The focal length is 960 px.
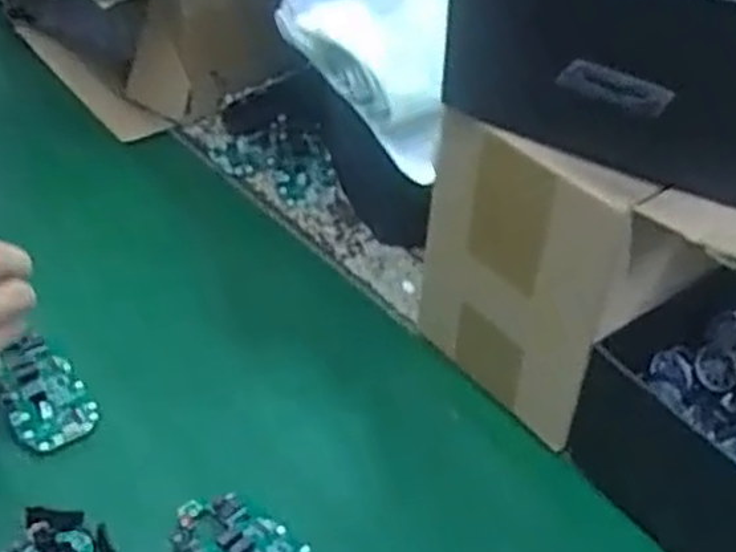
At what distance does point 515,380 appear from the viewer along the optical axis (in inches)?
20.96

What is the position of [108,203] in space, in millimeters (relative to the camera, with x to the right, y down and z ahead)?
(-186, -52, 693)

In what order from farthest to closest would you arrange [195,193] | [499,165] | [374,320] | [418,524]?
[195,193], [374,320], [418,524], [499,165]

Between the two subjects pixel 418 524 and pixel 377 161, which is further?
pixel 377 161

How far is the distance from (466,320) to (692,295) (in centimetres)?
12.4

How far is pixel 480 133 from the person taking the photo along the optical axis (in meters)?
0.469

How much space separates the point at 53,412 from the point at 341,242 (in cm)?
22.5

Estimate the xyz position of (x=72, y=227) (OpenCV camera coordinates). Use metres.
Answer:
(-0.205, -0.034, 0.674)

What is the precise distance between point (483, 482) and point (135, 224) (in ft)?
1.000

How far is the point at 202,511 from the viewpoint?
1.622 feet

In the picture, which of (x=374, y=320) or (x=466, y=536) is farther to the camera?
(x=374, y=320)

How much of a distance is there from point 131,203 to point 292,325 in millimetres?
167

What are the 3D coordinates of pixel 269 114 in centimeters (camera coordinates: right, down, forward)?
(-7.6, -12.6, 75.5)

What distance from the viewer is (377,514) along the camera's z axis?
20.77 inches

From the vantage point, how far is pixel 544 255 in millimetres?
473

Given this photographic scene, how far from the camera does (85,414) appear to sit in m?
0.539

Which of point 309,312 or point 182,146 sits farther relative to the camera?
point 182,146

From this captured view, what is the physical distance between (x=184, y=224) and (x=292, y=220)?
0.074m

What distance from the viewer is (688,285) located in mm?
520

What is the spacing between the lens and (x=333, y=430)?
56.0 centimetres

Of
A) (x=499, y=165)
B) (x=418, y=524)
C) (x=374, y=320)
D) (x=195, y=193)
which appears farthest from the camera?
(x=195, y=193)

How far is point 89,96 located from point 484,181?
0.431 m

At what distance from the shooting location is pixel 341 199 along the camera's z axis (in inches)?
27.94
